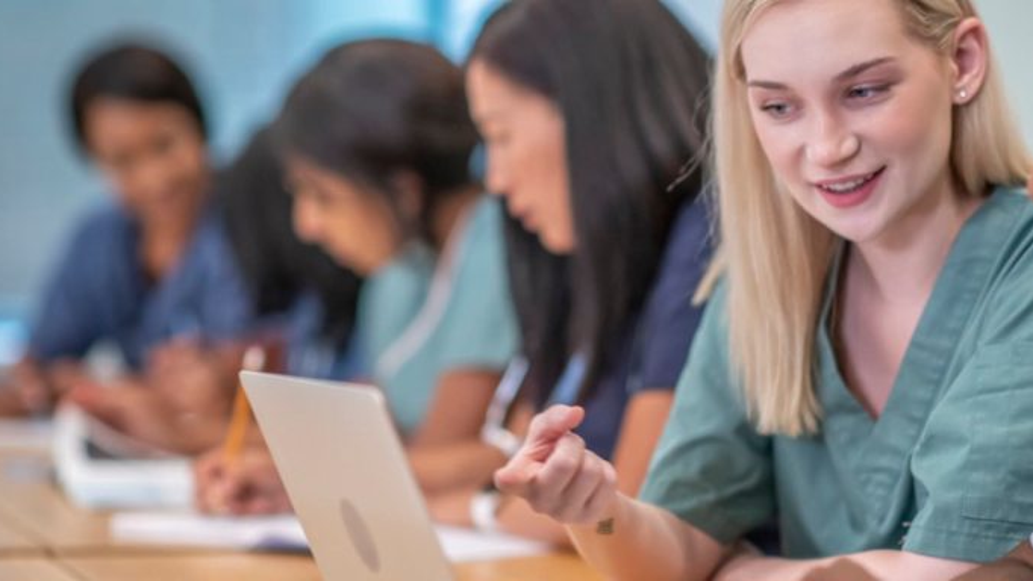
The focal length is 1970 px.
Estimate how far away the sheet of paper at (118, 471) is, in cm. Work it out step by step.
Endpoints: (51, 440), (191, 507)
Real size ≈ 21.5 cm
Apparent size = √((191 − 51)² + (507 − 440)²) = 155 px
Distance from the camera = focal length × real size / apparent size = 1970 × 21.5 / 155 = 273.3 cm
